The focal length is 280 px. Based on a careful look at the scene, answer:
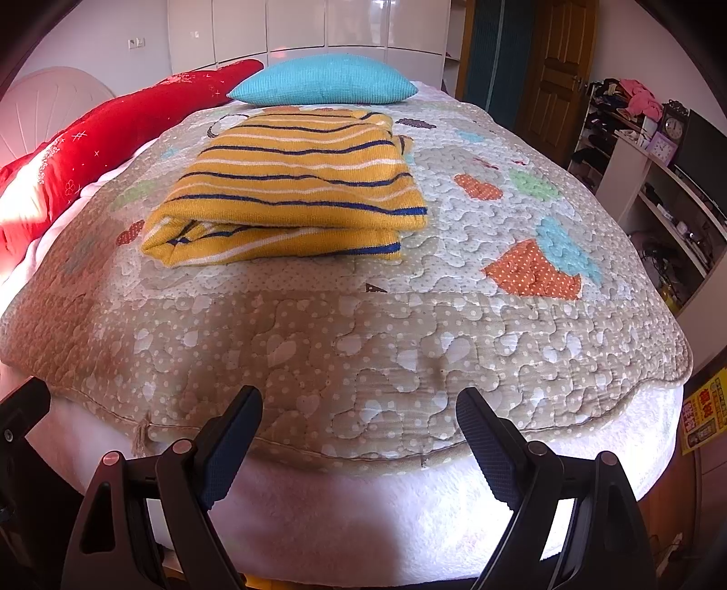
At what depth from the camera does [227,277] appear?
0.18 m

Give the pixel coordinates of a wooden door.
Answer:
(555, 77)

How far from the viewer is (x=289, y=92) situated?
0.47 metres

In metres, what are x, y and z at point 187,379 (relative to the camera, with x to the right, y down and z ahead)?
(-0.095, 0.037, 0.130)

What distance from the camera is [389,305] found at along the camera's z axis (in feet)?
0.55

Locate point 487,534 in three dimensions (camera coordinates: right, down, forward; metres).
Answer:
(0.065, 0.111, 0.095)

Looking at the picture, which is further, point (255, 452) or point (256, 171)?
point (256, 171)

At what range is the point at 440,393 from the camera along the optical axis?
13.4 centimetres

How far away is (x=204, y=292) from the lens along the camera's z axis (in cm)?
16.6

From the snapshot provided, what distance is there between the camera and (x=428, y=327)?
0.517 ft

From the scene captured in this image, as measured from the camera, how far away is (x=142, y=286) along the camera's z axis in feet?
0.57

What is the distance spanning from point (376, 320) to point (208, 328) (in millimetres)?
101

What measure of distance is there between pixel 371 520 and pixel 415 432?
0.159ft

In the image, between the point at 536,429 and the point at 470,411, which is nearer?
the point at 470,411

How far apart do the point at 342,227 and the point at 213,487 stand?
163 mm

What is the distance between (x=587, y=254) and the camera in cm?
21.4

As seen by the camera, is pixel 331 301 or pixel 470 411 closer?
pixel 470 411

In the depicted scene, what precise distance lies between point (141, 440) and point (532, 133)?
10.667 ft
